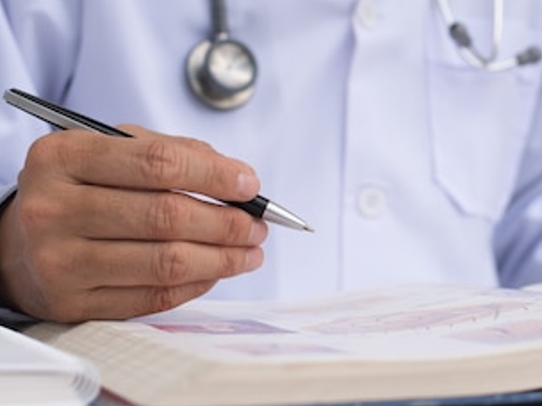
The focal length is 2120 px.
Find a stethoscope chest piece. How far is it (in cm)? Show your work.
Position in the image: (221, 72)
Edge pixels: (202, 41), (243, 105)
Size in pixels = √((243 - 202)² + (105 - 41)²) = 76 px
Physical size ≈ 4.5 cm
Distance = focal length · physical size / size in pixels = 2120 · 4.5 / 76 = 125.5 cm
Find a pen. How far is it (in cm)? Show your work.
Position in the image: (104, 129)
Edge pixels: (4, 93), (311, 228)
Size in pixels = √((311 - 4)² + (228 - 93)²) = 335 px
Physical size ≈ 14.4 cm
Distance = focal length · physical size / size in pixels = 2120 · 14.4 / 335 = 91.1 cm
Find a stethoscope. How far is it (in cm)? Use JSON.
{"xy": [239, 66], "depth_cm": 124.2}
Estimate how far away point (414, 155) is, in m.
1.325
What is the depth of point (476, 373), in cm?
75.6
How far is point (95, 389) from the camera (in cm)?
75.9
